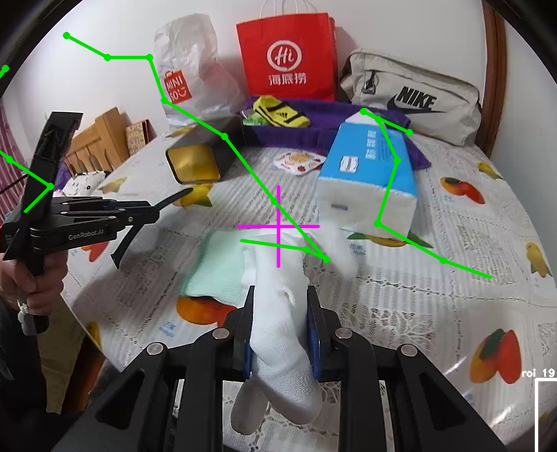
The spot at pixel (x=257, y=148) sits 35.2cm from the camera.
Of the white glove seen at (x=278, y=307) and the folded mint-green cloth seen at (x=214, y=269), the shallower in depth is the white glove.
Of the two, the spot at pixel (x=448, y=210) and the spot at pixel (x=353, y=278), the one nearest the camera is the spot at pixel (x=353, y=278).
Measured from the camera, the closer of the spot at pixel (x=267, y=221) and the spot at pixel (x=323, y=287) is the spot at pixel (x=323, y=287).
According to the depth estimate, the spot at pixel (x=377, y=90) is 37.5cm from the camera.
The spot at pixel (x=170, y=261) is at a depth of 19.6cm.
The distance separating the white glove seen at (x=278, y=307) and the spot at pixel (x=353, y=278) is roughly 9.4cm.
